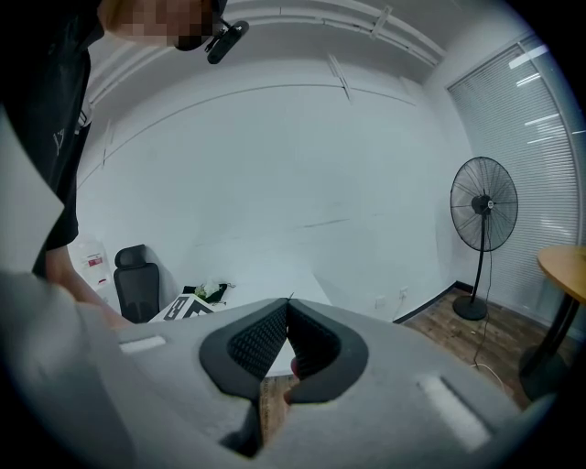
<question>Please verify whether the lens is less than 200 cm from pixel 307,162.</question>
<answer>yes</answer>
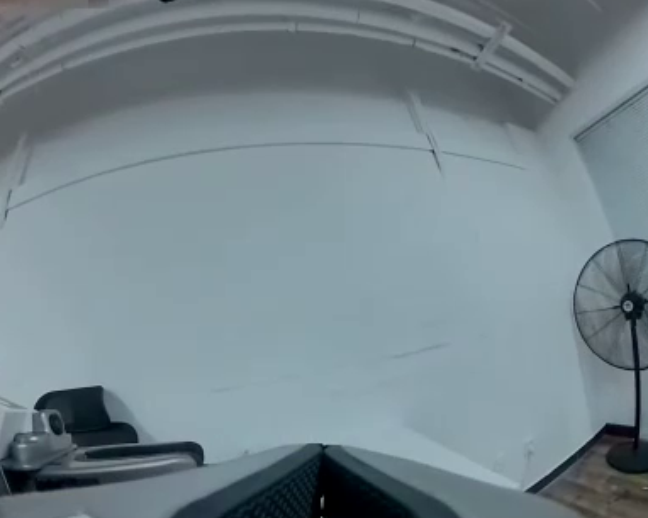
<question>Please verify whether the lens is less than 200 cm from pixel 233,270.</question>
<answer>yes</answer>
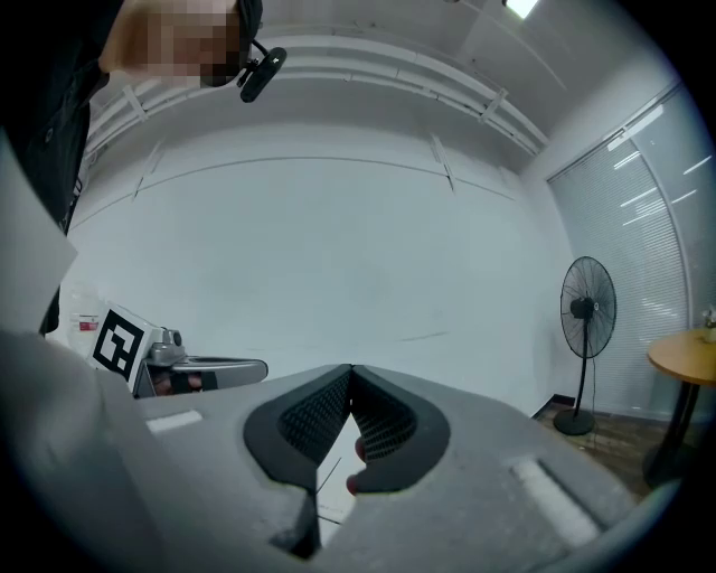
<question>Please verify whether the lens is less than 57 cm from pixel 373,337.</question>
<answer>no</answer>
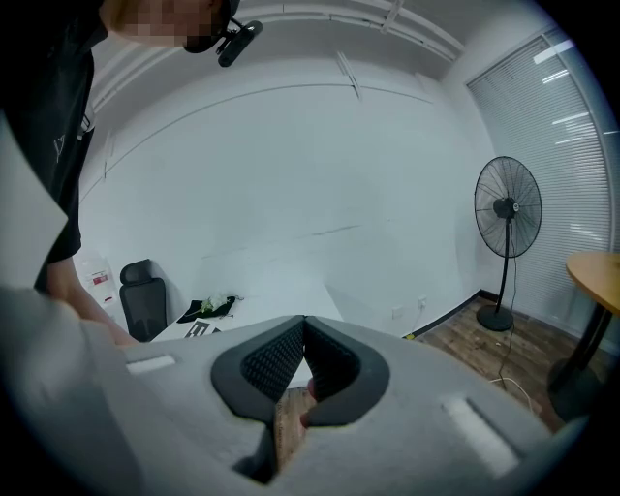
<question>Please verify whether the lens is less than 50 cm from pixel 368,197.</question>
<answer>no</answer>
